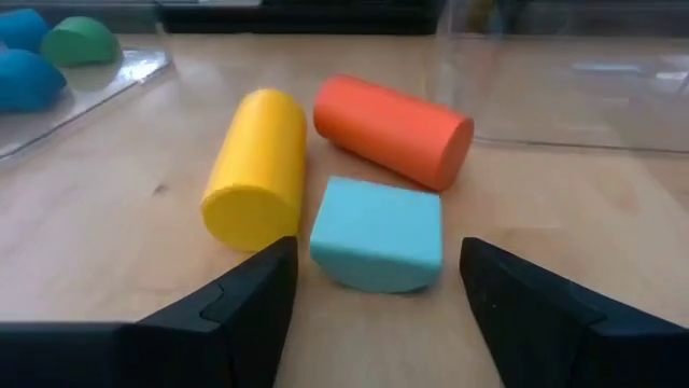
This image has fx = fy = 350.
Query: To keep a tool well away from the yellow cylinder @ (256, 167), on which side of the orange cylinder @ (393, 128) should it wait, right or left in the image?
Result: right
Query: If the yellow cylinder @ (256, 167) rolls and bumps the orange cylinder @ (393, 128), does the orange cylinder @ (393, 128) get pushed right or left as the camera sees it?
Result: right
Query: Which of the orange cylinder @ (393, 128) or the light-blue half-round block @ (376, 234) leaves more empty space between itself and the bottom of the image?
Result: the orange cylinder
